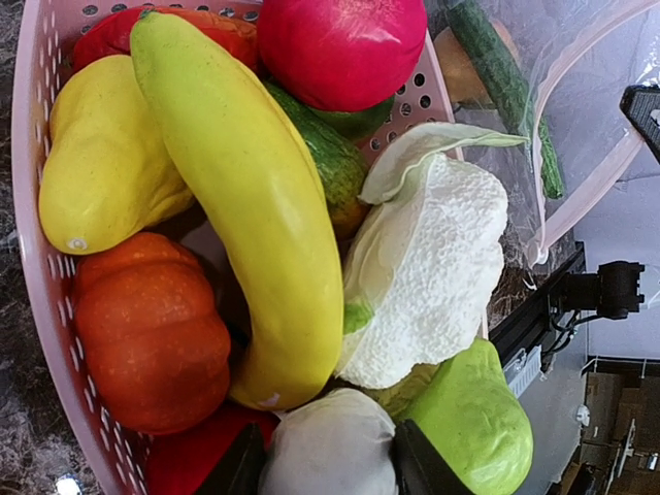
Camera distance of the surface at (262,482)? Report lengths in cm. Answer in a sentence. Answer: The distance from the camera to the surface at (262,482) is 7 centimetres.
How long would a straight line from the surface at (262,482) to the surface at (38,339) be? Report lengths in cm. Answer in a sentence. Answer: The distance from the surface at (262,482) to the surface at (38,339) is 14 centimetres.
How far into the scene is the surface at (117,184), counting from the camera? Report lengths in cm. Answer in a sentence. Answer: The surface at (117,184) sits 9 centimetres from the camera.
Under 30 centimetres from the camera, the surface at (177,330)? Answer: yes
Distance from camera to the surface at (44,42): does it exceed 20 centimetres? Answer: no
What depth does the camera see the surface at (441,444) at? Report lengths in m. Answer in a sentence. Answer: In this image, the depth of the surface at (441,444) is roughly 0.12 metres.
